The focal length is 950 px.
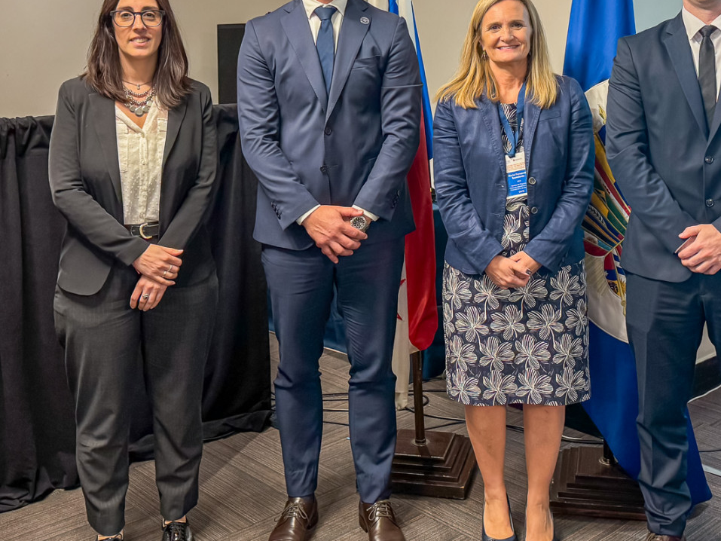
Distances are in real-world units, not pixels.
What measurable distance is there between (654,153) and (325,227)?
35.9 inches

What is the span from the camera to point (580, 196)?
8.64 feet

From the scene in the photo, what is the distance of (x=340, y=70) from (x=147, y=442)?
1685 millimetres

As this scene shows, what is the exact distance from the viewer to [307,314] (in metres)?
2.76

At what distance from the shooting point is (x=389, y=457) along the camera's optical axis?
290cm

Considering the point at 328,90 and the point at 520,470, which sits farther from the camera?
the point at 520,470

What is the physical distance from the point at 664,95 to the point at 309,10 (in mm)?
1029

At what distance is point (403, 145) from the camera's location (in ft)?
8.81

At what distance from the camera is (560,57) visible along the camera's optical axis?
137 inches

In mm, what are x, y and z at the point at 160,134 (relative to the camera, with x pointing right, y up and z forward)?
(-560, 383, 2694)

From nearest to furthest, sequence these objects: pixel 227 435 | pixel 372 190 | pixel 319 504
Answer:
pixel 372 190, pixel 319 504, pixel 227 435

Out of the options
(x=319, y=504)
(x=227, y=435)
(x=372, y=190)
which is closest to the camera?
(x=372, y=190)

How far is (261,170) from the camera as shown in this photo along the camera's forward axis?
2683 mm

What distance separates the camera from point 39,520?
3.13m

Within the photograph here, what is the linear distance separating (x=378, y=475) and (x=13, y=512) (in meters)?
1.21

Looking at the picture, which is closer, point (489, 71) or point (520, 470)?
point (489, 71)

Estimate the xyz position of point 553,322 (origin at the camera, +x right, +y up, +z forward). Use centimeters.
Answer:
(54, -15, 265)

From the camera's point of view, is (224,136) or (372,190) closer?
(372,190)

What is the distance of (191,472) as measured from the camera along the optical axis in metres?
2.87

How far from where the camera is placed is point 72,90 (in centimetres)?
265

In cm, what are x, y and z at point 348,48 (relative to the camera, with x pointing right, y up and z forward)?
(-3, 63, 266)

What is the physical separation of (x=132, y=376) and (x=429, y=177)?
1.18 metres

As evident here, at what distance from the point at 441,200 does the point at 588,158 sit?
44cm
